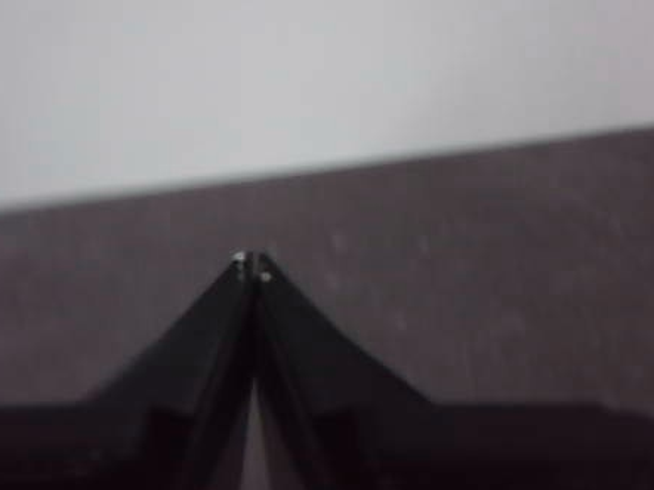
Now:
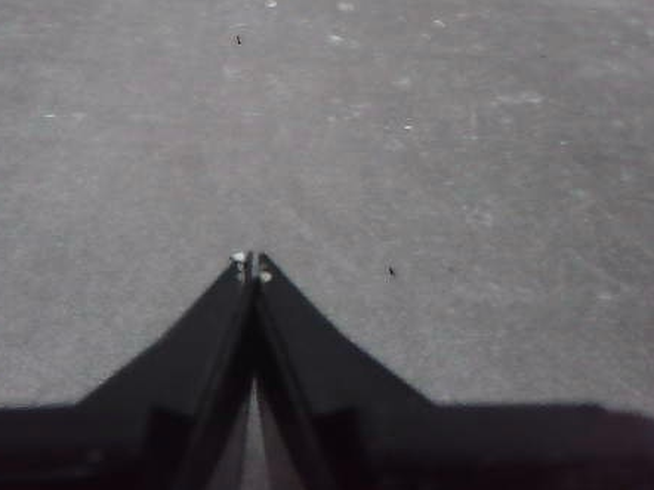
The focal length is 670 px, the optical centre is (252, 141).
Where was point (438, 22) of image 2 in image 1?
[424, 253]
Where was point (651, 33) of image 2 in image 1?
[616, 230]
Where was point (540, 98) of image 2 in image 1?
[525, 328]
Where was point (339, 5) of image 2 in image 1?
[334, 248]
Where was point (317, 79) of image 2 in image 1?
hidden
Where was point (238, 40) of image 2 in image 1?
hidden
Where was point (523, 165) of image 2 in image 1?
hidden
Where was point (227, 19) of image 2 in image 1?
hidden
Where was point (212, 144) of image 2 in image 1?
hidden
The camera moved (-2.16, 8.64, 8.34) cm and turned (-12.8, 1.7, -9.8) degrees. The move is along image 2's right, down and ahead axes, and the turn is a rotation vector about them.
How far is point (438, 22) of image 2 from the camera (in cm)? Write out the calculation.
In image 1: (424, 253)
Lens distortion: small
Corrected for the turn = (424, 253) rotated by (12.8, -1.7, 9.8) degrees = (392, 128)
Parallax in y = 128 - 22 = 106 px
Pixels from centre = 128 - 141 = -13 px
Depth = (focal length * move down - pixels from centre * move ahead) / parallax = (670 * 8.64 - (-13) * 8.34) / 106 = (5788.8 - (-108.42)) / 106 = 5897.22 / 106 = 55.6 cm
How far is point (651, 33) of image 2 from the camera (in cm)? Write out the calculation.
In image 1: (616, 230)
Lens distortion: small
Corrected for the turn = (616, 230) rotated by (12.8, -1.7, 9.8) degrees = (579, 137)
Parallax in y = 137 - 33 = 104 px
Pixels from centre = 137 - 141 = -4 px
Depth = (focal length * move down - pixels from centre * move ahead) / parallax = (670 * 8.64 - (-4) * 8.34) / 104 = (5788.8 - (-33.36)) / 104 = 5822.16 / 104 = 56.0 cm
